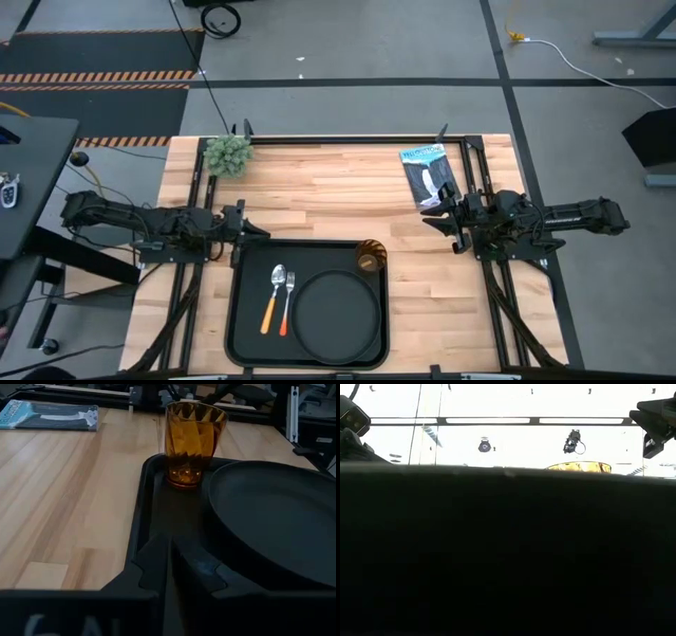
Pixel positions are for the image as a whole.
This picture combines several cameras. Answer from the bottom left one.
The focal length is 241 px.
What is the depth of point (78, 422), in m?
0.557
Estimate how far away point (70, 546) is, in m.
0.278
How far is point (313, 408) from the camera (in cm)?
311.8
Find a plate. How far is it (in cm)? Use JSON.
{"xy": [297, 517], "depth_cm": 37.4}
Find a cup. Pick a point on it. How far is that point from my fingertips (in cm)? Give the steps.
Where the fingertips would meet: at (173, 547), depth: about 11.0 cm
Cup: at (193, 443), depth: about 34.4 cm
Forward = object depth - fingertip depth = 34.4 - 11.0 = 23.4 cm
Right of the fingertips: about 5.1 cm
Down from the fingertips: about -10.7 cm
Distance = sqrt(forward^2 + right^2 + down^2) = sqrt(23.4^2 + 5.1^2 + (-10.7)^2) = 26.2 cm
